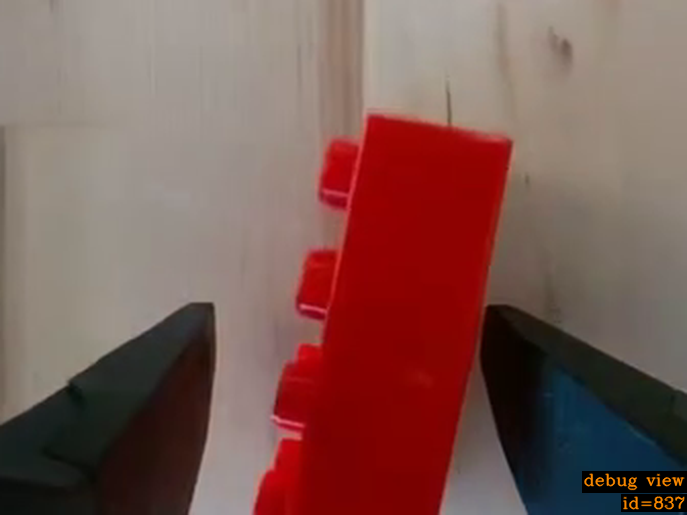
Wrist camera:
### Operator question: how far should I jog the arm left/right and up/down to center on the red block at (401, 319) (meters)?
0.003m to the right / 0.015m up

